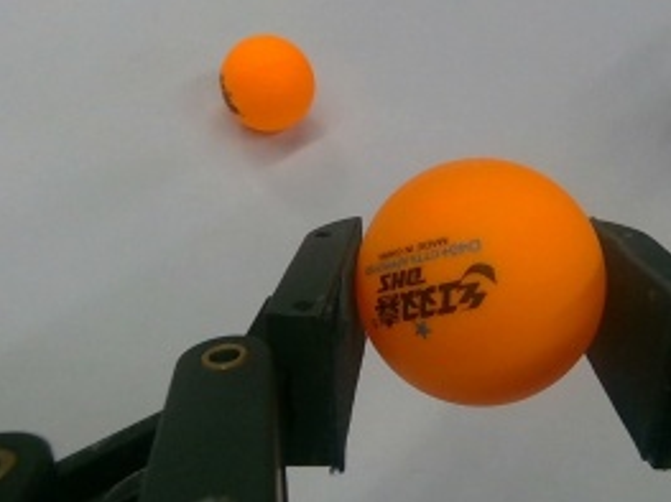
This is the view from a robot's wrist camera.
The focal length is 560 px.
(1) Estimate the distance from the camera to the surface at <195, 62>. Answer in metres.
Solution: 0.28 meters
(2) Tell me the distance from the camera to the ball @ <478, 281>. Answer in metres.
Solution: 0.08 meters
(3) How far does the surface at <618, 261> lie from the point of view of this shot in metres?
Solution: 0.08 meters
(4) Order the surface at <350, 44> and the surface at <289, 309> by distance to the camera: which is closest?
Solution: the surface at <289, 309>
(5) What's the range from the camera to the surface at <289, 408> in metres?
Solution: 0.08 meters
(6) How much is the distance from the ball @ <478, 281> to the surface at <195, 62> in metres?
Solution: 0.24 meters
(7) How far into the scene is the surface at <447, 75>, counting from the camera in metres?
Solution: 0.29 meters
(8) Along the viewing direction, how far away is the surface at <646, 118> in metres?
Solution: 0.29 meters
